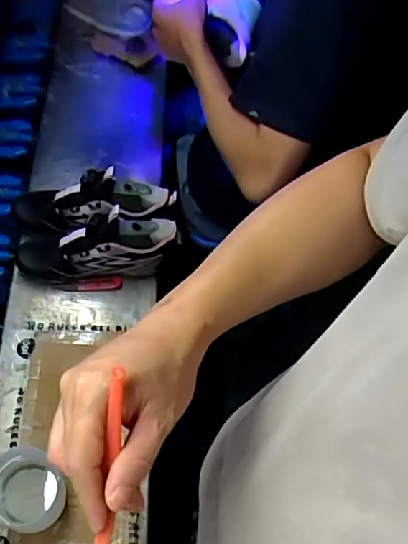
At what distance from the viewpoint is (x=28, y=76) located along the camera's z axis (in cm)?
109.4

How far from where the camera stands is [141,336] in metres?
0.316

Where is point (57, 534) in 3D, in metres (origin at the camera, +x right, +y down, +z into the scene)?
(-0.186, 0.338, 0.580)

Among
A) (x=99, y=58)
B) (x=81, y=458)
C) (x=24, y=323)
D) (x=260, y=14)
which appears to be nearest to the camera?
(x=81, y=458)

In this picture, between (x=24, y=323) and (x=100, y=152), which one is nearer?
(x=24, y=323)

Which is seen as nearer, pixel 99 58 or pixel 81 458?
pixel 81 458

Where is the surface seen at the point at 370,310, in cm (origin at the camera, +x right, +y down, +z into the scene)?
(9.5, 2.7, 32.8)

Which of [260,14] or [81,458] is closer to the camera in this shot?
[81,458]

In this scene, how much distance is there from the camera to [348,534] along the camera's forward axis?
10.96 inches

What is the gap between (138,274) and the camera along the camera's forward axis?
2.623 feet

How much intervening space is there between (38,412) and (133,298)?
0.771 ft

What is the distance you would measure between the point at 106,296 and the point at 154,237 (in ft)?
0.392

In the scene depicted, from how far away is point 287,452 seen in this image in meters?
0.336

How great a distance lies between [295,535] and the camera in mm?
306

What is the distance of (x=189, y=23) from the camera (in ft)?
2.798

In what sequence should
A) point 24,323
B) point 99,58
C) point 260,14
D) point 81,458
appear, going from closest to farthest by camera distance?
1. point 81,458
2. point 24,323
3. point 260,14
4. point 99,58

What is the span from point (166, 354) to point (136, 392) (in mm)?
33

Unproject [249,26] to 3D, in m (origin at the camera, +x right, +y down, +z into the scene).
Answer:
(0.056, -0.369, 0.898)

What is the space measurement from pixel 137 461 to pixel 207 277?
14.1 centimetres

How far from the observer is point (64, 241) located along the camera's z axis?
2.465 ft

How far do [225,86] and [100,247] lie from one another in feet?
0.947

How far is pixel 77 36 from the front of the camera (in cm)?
112.2

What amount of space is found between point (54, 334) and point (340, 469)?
527 millimetres
